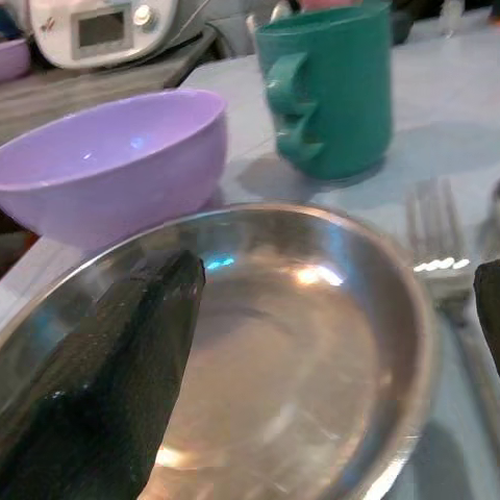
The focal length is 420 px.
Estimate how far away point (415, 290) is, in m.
0.146
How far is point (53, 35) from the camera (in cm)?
75.2
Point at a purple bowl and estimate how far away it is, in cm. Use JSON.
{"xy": [115, 169], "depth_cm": 18.6}
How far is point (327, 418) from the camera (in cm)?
14.0
